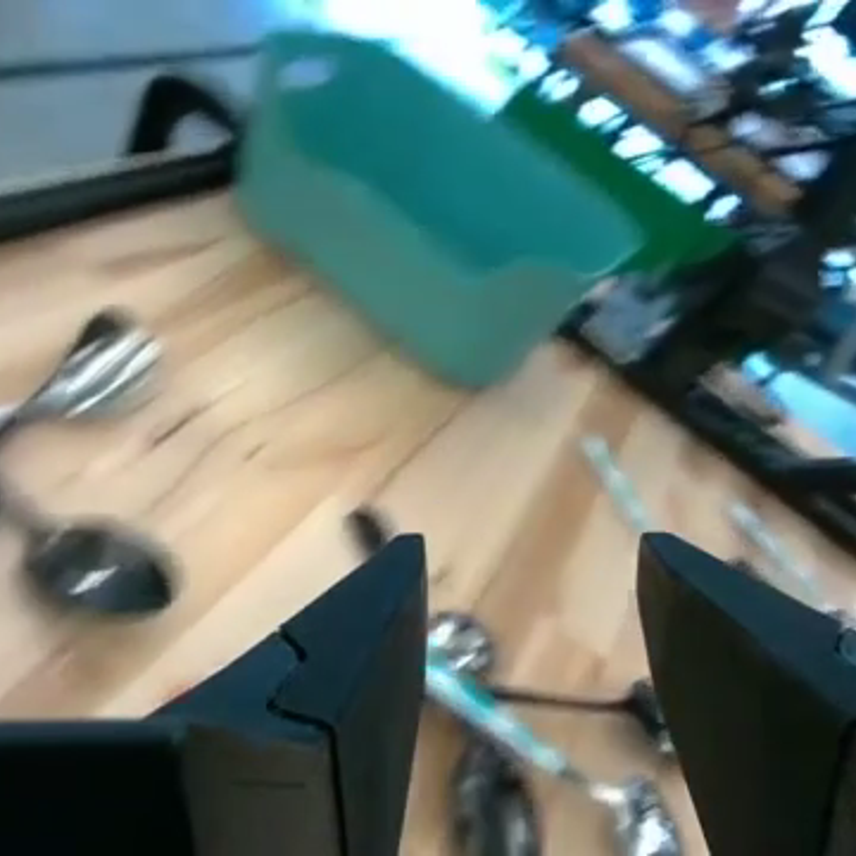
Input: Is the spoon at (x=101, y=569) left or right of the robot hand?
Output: Left.
